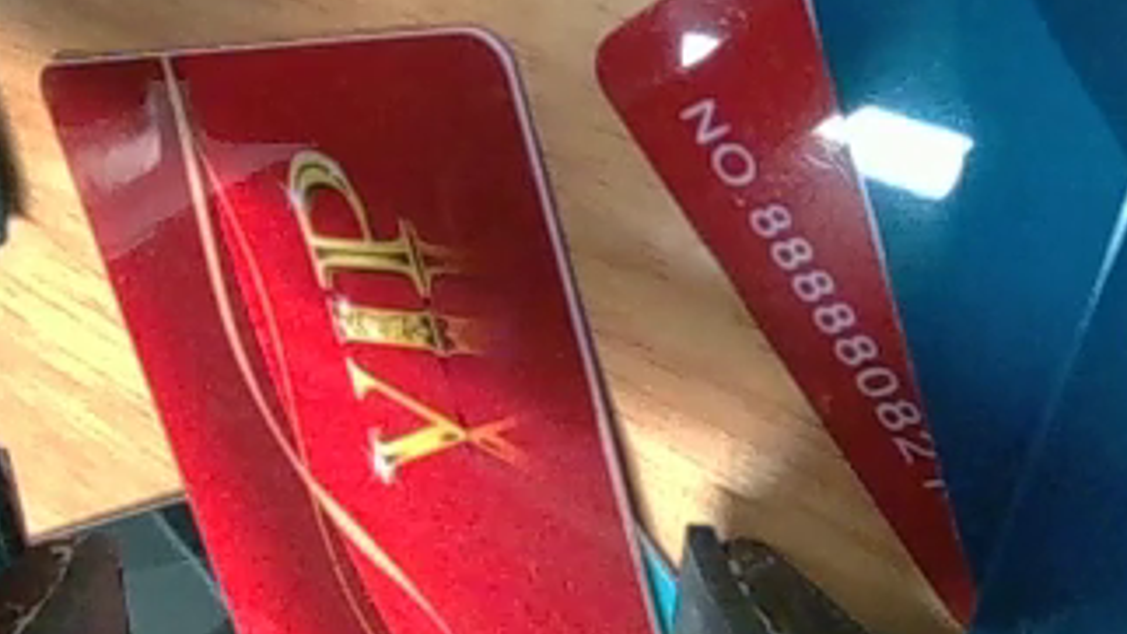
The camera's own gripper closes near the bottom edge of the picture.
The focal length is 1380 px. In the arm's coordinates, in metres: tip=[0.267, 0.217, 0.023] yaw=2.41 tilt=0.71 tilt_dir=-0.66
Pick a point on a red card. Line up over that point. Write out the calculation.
Red card: pixel (320, 218)
Going straight down, the gripper lands at: (518, 503)
Error right in the picture ≈ -0.019 m
Error up in the picture ≈ 0.018 m
Picture right, in the arm's axes = (cos(yaw), sin(yaw)) = (cos(2.41), sin(2.41)) = (-0.744, 0.668)
Picture up, in the arm's axes = (-sin(yaw), cos(yaw)) = (-0.668, -0.744)
Move = error right · picture right + error up · picture up = -0.019 · (-0.744, 0.668) + 0.018 · (-0.668, -0.744) = (0.002, -0.026) m
New position = tip + move = (0.267, 0.217) + (0.002, -0.026) = (0.269, 0.191) m
Distance to move = √(0.002² + (-0.026)²) = 0.026 m
Lined up before moving (within 0.02 m)? 0.026 ≥ 0.02, so no
